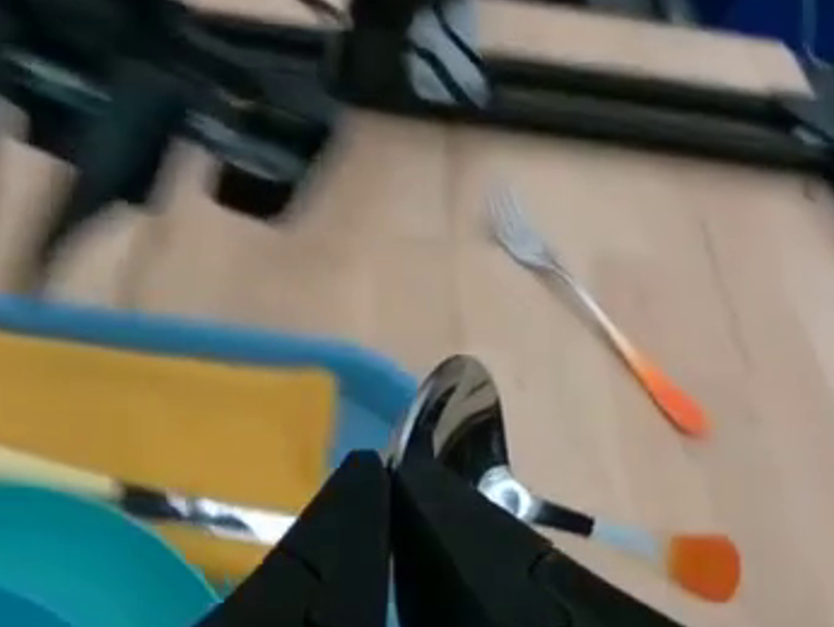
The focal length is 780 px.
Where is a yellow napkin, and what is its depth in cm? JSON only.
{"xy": [201, 428], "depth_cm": 39.4}
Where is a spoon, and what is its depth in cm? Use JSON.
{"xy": [700, 567], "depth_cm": 38.7}
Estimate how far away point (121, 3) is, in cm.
23.7
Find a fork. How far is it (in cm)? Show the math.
Pixel: (524, 242)
Edge pixels: (489, 199), (695, 435)
Apparent size = √((695 - 489)² + (435 - 199)²) = 313 px
Actual size ≈ 19.9 cm
Distance from the camera = focal length · actual size / apparent size = 780 · 19.9 / 313 = 49.6 cm
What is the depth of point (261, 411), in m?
0.399
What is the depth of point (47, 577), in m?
0.317
